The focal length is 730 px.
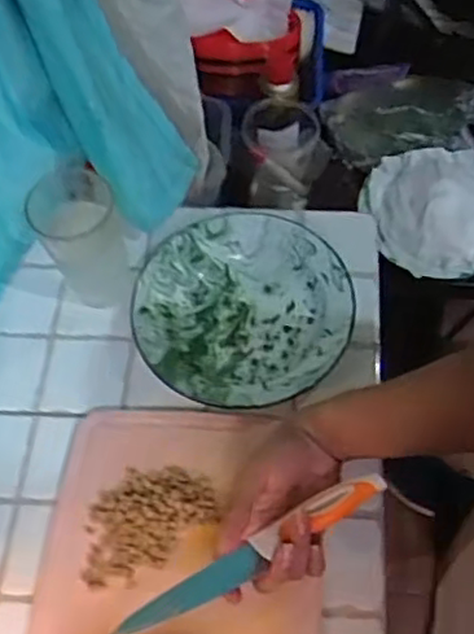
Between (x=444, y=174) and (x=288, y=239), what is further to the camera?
(x=444, y=174)

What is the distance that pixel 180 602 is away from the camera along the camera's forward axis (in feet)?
1.893

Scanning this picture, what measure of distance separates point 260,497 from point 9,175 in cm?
38.8

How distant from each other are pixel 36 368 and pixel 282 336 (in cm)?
24.4

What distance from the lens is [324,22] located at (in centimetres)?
112.9

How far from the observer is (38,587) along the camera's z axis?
2.064 feet

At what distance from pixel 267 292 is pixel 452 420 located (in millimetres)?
239

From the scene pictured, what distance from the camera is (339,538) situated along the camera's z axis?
24.96 inches

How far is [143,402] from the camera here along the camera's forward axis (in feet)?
2.328

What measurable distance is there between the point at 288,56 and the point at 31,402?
56.8cm

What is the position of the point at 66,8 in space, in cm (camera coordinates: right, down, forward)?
(-14.0, -25.4, 61.5)

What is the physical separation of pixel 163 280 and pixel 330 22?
613 millimetres

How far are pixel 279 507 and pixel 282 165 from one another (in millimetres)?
503

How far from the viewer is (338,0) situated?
1.138 metres

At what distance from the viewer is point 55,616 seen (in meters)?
0.615

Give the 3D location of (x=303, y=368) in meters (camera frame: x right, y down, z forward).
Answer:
(0.063, 0.049, 0.689)

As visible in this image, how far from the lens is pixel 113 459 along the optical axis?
0.675m

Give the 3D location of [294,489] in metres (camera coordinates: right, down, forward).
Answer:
(0.049, 0.145, 0.609)

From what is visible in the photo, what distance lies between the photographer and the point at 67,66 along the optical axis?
0.651 metres

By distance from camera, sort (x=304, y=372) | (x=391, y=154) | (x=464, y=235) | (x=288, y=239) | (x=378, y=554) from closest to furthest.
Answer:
(x=378, y=554)
(x=304, y=372)
(x=288, y=239)
(x=464, y=235)
(x=391, y=154)

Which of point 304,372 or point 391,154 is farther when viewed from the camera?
point 391,154

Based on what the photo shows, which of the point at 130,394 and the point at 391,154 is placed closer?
the point at 130,394

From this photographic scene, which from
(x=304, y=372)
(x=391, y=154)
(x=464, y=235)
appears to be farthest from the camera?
(x=391, y=154)
